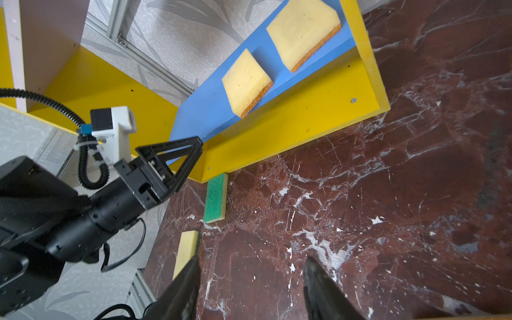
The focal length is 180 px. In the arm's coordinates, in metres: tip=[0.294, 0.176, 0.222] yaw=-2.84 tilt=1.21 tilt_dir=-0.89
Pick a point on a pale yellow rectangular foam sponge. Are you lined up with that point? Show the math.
Pale yellow rectangular foam sponge: pixel (306, 23)
Spot straight below the gripper: (367, 277)
Offset right in the image ≈ 0.060 m (measured in the arm's xy plane; from this camera angle, the point appears left of the landing spot)
Offset up in the image ≈ 0.243 m
Image right, in the arm's axes = (cos(yaw), sin(yaw)) = (cos(-2.84), sin(-2.84)) = (-0.955, -0.297)
Image up, in the arm's axes = (-sin(yaw), cos(yaw)) = (0.297, -0.955)
Move = offset right × image right + offset up × image up = 0.060 × (-0.955, -0.297) + 0.243 × (0.297, -0.955) = (0.015, -0.250) m
Goal = tip + move = (0.294, 0.176) + (0.015, -0.250) = (0.309, -0.074) m
Distance to move = √(0.015² + (-0.250)²) = 0.250 m
Lined up (within 0.02 m)? 0.250 ≥ 0.02, so no
